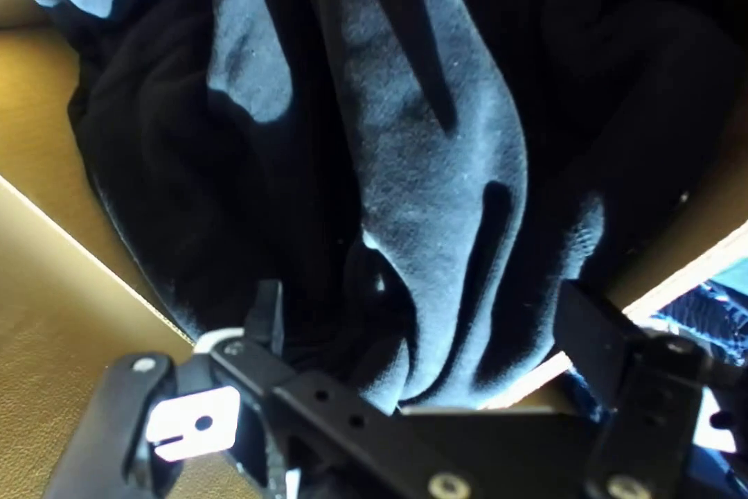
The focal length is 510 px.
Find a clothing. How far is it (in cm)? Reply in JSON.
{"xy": [366, 151], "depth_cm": 18.6}
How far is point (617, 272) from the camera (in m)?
0.195
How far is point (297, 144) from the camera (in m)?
0.225
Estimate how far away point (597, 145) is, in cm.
19.6
